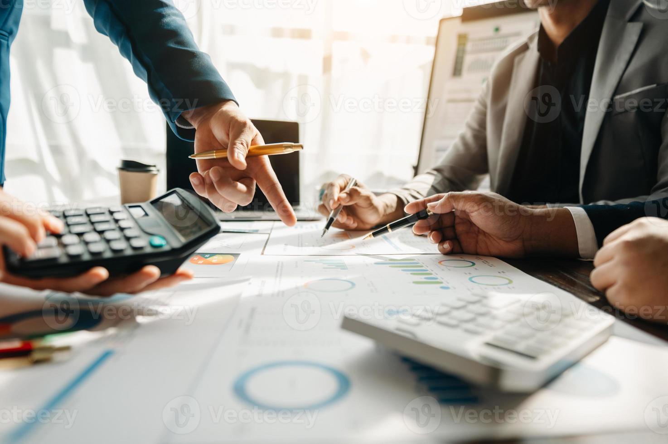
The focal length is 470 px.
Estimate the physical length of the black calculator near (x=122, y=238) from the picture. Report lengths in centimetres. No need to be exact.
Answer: 18 cm
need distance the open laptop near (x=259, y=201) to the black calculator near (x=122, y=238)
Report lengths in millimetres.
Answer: 520 mm
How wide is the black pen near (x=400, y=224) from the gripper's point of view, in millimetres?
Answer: 12 mm
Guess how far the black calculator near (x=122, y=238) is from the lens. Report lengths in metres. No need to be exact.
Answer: 0.40 m
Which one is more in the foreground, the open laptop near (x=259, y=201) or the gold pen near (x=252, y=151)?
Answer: the gold pen
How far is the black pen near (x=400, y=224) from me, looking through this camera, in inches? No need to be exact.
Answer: 26 in
